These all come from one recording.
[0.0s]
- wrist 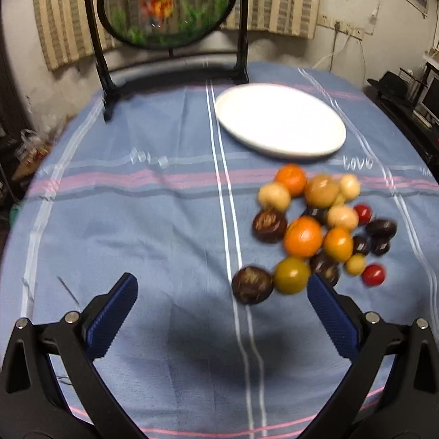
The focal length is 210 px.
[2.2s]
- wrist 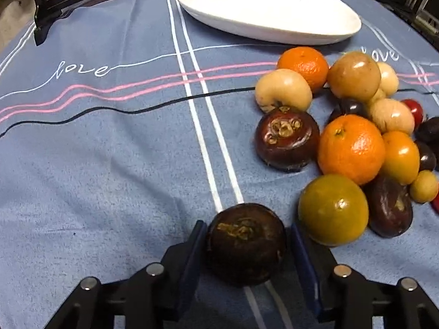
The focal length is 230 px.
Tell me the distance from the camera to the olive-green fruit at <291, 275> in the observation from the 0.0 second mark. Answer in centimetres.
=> 19.0 centimetres
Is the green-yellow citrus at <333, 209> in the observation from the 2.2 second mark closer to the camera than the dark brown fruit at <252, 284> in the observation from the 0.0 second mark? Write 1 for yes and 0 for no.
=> 1
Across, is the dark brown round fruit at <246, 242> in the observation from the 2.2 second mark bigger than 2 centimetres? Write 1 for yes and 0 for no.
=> 1
